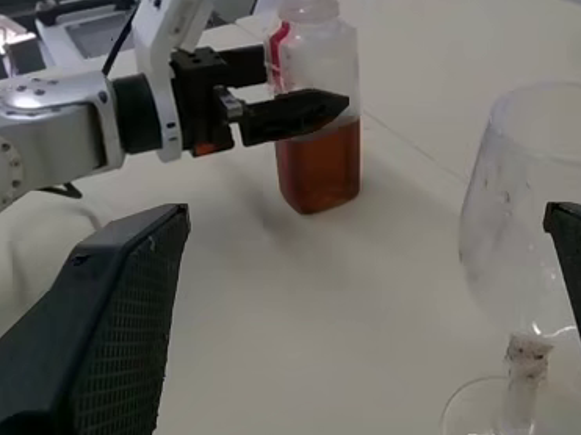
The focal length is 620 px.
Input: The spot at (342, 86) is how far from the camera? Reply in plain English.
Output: 40.1 cm.
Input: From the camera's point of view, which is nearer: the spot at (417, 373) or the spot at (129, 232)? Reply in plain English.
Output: The spot at (129, 232), I think.
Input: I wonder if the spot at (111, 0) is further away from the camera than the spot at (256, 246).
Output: Yes.
